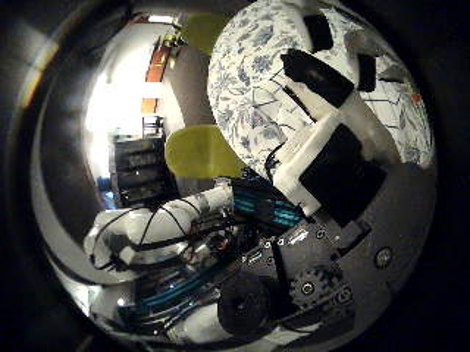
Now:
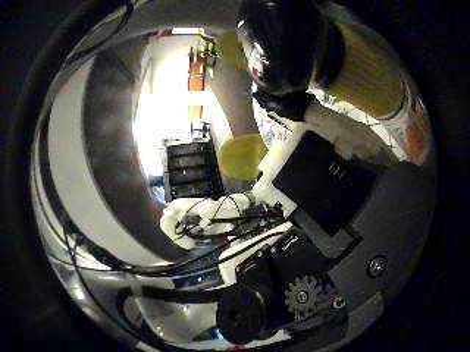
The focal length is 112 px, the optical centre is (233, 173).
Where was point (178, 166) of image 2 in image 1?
[129, 166]
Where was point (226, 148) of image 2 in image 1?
[177, 145]
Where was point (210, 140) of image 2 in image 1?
[163, 136]
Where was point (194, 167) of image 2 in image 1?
[146, 167]
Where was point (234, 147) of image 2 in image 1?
[185, 143]
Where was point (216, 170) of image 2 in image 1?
[167, 169]
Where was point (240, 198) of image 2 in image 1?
[188, 207]
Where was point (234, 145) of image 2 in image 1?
[185, 141]
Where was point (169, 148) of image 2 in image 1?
[120, 146]
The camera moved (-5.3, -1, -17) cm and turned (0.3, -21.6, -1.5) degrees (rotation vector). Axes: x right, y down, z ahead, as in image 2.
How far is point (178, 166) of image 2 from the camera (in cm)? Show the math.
Match in image 1: (129, 166)
Lens distortion: too large to triangulate
Depth ~ 349.3 cm
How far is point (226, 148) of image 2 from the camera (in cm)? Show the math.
Match in image 1: (177, 145)
Lens distortion: small
Without the rotation = (177, 145) rotated by (-0.3, 21.6, 1.5) degrees = (224, 148)
Disparity in x = 224 - 226 = -2 px, too small to triangulate
Depth ~ 107.8 cm
